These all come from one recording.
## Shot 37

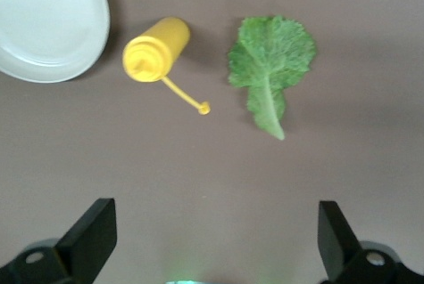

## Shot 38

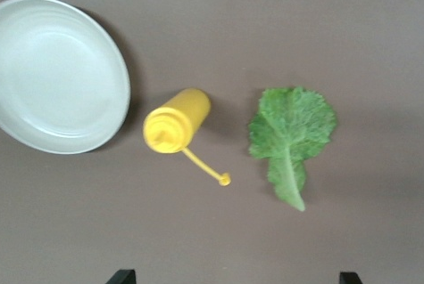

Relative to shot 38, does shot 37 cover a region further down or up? Down.
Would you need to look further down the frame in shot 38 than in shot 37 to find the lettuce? Yes.
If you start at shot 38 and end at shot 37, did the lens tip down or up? Down.
